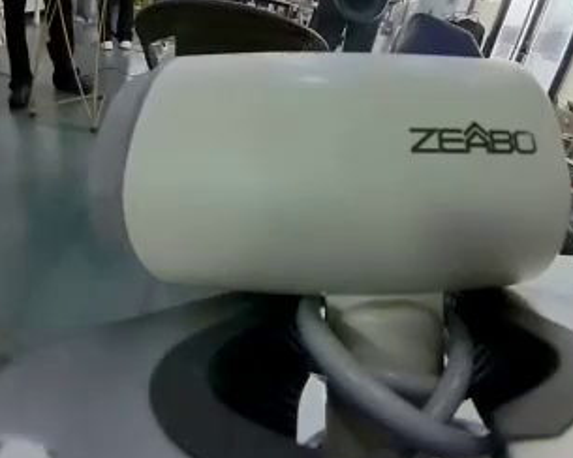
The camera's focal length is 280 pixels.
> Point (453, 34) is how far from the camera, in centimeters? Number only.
64.7
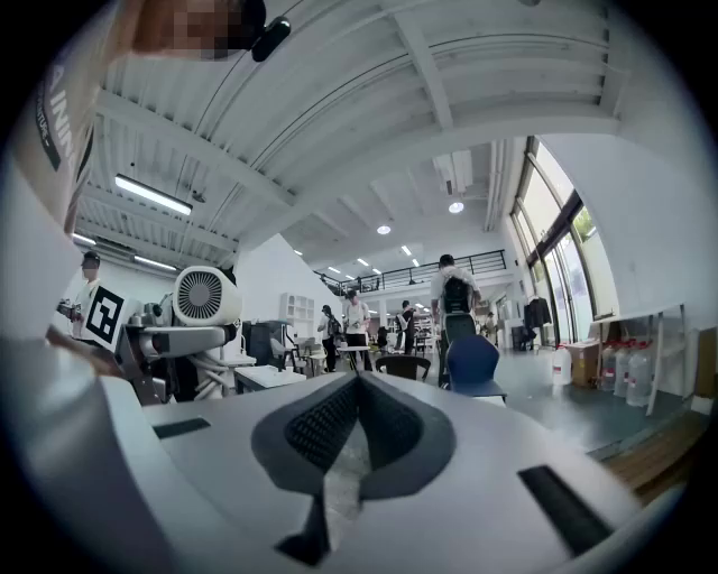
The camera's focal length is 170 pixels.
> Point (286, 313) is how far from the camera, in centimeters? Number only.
415.3
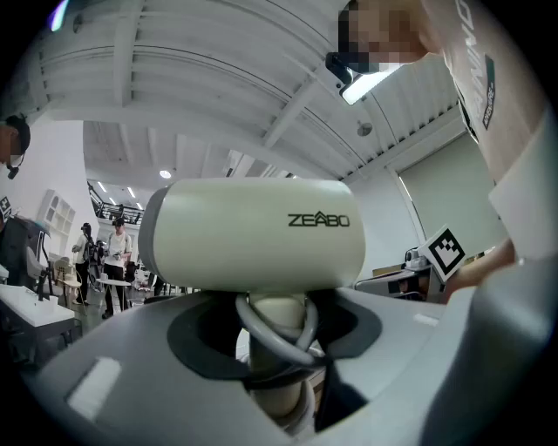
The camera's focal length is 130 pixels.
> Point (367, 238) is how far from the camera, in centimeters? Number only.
225.4
